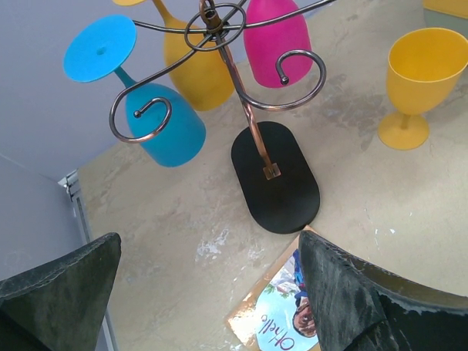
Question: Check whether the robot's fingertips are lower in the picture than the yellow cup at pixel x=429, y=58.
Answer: Yes.

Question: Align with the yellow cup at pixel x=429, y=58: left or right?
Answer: Going by the photo, right.

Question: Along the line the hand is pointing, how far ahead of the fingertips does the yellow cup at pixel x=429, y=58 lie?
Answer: That'd be 305 mm.

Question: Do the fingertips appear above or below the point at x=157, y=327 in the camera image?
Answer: The fingertips appear above the point at x=157, y=327 in the camera image.

